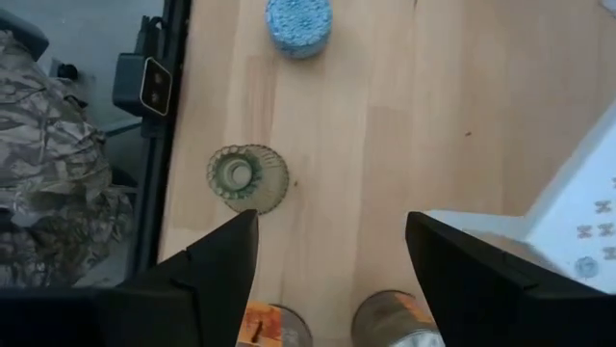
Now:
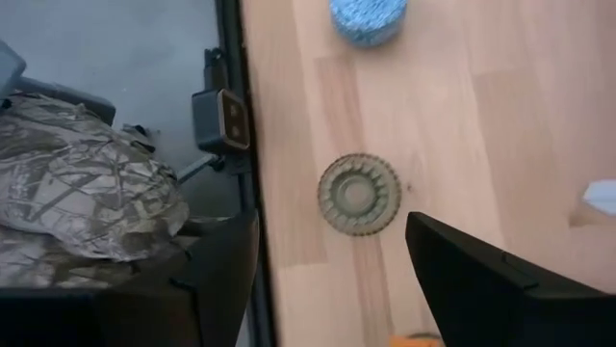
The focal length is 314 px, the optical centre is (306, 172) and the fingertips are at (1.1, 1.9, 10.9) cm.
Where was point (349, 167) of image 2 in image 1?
[235, 151]
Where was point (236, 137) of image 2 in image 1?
[154, 103]
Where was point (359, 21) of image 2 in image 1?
[285, 35]
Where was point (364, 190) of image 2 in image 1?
[244, 172]
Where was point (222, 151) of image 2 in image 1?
[138, 113]
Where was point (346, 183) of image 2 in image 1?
[233, 164]
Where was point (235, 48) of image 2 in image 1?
[177, 23]
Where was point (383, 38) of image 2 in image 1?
[305, 54]
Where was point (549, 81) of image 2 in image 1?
[421, 125]
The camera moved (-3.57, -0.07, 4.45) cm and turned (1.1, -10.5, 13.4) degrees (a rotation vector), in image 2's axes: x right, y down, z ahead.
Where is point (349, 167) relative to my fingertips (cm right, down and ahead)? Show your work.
Same point in image 1: (235, 151)
Lens distortion: small
With the camera's turn undone = (235, 151) rotated by (-1.1, 10.5, -13.4) degrees = (291, 167)
Shift in x = 291 − 349 = -58 px
Pixels from centre = 291 − 306 = -15 px
Depth = (focal length × move right − pixels from centre × move ahead) / shift = (314 × (-3.57) − (-15) × 4.45) / (-58) = (-1120.98 − (-66.75)) / (-58) = -1054.23 / (-58) = 18.2 cm
Right of the camera = (x − centre x) × depth / focal length = (349 − 306) × 18.2 / 314 = 2.5 cm
Down from the camera = (y − centre y) × depth / focal length = (167 − 172) × 18.2 / 314 = -0.3 cm
Offset = (right, down, depth) − fingertips = (2.5, -0.3, 18.2) − (1.1, 1.9, 10.9) = (1.4, -2.2, 7.3) cm
Would the fingertips close on that exact spot? no
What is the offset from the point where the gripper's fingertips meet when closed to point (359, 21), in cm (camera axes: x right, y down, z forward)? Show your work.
Same point in image 1: (285, 35)
Lens distortion: small
With the camera's turn undone = (285, 35) rotated by (-1.1, 10.5, -13.4) degrees = (312, 44)
Shift in x = 312 − 359 = -47 px
Pixels from centre = 312 − 306 = 6 px
Depth = (focal length × move right − pixels from centre × move ahead) / shift = (314 × (-3.57) − 6 × 4.45) / (-47) = (-1120.98 − 26.7) / (-47) = -1147.68 / (-47) = 24.4 cm
Right of the camera = (x − centre x) × depth / focal length = (359 − 306) × 24.4 / 314 = 4.1 cm
Down from the camera = (y − centre y) × depth / focal length = (21 − 172) × 24.4 / 314 = -11.7 cm
Offset = (right, down, depth) − fingertips = (4.1, -11.7, 24.4) − (1.1, 1.9, 10.9) = (3.0, -13.6, 13.5) cm
Would the fingertips close on that exact spot? no
